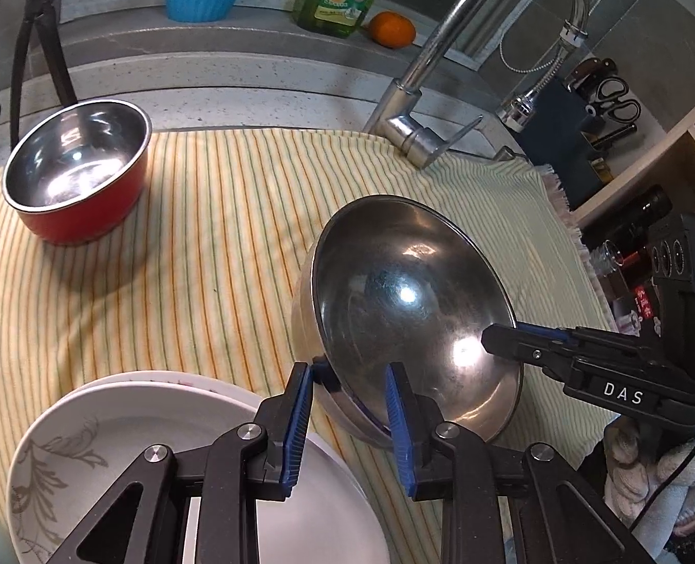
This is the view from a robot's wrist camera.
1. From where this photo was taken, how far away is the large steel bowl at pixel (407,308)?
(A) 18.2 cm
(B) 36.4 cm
A
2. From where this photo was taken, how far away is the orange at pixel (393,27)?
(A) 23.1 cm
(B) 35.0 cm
B
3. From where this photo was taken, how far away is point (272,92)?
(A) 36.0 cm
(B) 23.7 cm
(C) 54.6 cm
A
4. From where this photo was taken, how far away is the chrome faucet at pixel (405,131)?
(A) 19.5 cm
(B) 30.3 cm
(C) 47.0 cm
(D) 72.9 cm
B
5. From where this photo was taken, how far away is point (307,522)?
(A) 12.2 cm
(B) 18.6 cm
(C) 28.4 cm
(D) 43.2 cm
A
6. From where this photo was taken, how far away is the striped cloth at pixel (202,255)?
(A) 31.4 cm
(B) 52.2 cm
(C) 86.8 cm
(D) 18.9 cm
D
